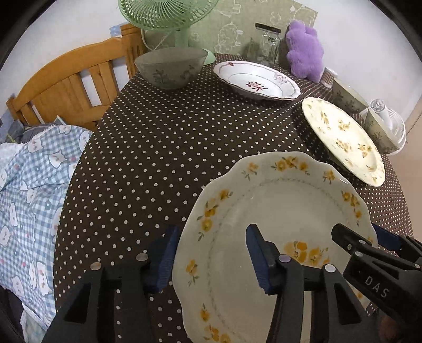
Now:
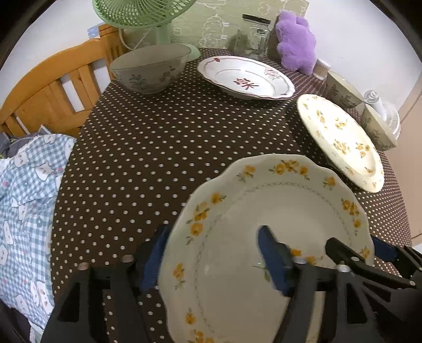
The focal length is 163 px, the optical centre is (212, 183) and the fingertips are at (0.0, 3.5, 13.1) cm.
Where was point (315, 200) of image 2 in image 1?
[315, 194]
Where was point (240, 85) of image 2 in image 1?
[251, 87]
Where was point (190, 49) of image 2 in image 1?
[207, 52]
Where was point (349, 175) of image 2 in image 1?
[349, 168]
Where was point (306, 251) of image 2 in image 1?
[310, 243]
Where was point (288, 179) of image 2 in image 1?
[290, 175]
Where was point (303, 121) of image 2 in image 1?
[307, 120]
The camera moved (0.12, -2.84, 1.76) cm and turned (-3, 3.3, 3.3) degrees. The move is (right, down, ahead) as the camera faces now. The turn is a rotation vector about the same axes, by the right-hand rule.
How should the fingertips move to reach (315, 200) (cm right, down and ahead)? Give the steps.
Match in image 1: (315, 194)
Lens distortion: too large to triangulate
Depth by eye ≈ 14.1 cm
Right of the camera ≈ 10.4 cm
Down from the camera ≈ 1.7 cm
From the fingertips = (right, down, depth) - fingertips = (10.4, 1.7, 14.1) - (0.0, 3.5, 13.1) = (10.4, -1.8, 1.0) cm
Would closing now pinch that exact spot? no
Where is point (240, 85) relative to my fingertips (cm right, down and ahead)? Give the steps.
Match in image 1: (251, 87)
Lens distortion: noticeable, but triangulation still works here
Corrected for the turn = (251, 87) rotated by (3, -3.3, -3.3) degrees = (236, 74)
Parallax in y = 74 - 85 = -11 px
Pixels from centre = 74 - 183 = -109 px
Depth = (focal length × move down - pixels from centre × move ahead) / parallax = (163 × (-2.84) - (-109) × 1.76) / (-11) = (-462.92 - (-191.84)) / (-11) = -271.08 / (-11) = 24.6 cm
Right of the camera ≈ 4.9 cm
Down from the camera ≈ -17.2 cm
From the fingertips = (right, down, depth) - fingertips = (4.9, -17.2, 24.6) - (0.0, 3.5, 13.1) = (4.9, -20.7, 11.5) cm
Would closing now pinch that exact spot? no
